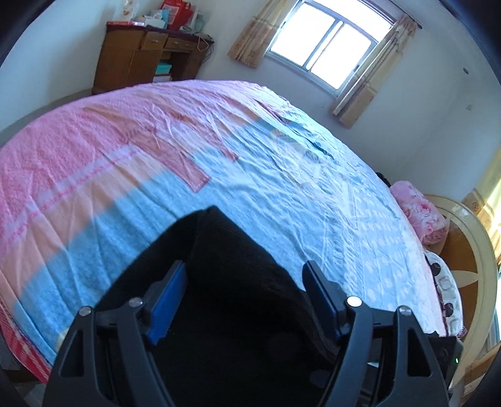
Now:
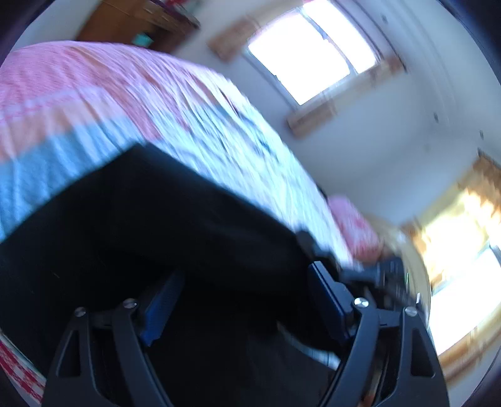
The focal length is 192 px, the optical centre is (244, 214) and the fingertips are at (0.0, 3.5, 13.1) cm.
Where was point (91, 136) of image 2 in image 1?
[134, 203]
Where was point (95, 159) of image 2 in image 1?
[146, 231]
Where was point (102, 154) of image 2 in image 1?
[152, 222]
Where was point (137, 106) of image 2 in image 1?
[174, 152]
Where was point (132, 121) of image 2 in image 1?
[173, 171]
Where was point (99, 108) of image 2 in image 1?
[135, 169]
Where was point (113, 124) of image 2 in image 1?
[154, 182]
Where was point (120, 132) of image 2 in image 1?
[163, 189]
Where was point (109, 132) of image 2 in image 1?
[152, 194]
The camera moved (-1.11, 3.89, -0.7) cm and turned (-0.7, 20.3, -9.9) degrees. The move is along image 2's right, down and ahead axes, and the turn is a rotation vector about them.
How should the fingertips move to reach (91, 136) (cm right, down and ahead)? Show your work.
In image 1: (134, 203)
Lens distortion: too large to triangulate
Estimated depth: about 12.8 cm
Right of the camera: about -14.7 cm
Down from the camera: about -7.5 cm
From the fingertips = (right, down, depth) - fingertips = (-14.7, -7.5, 12.8) - (0.0, 3.5, 13.1) = (-14.7, -11.0, -0.3) cm
Between the fingers? no
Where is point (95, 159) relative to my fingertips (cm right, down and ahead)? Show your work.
In image 1: (146, 231)
Lens distortion: too large to triangulate
Estimated depth: about 12.6 cm
Right of the camera: about -13.1 cm
Down from the camera: about -4.8 cm
From the fingertips = (right, down, depth) - fingertips = (-13.1, -4.8, 12.6) - (0.0, 3.5, 13.1) = (-13.1, -8.3, -0.5) cm
Between the fingers? no
